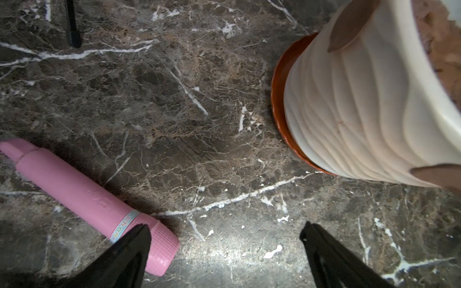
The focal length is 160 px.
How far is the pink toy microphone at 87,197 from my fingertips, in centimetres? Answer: ~17.7 cm
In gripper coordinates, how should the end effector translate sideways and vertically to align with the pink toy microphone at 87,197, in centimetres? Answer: Left 15.5 cm / down 4.7 cm
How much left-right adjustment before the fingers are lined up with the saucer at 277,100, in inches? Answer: Right 3.0 in
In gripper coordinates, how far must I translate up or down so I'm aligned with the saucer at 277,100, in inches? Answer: Up 1.1 in
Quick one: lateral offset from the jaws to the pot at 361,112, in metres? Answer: Right 0.103 m
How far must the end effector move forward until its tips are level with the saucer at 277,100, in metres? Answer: ~0.179 m
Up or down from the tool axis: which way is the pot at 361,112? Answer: Up
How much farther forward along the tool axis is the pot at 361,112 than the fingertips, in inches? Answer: ~2.2 in
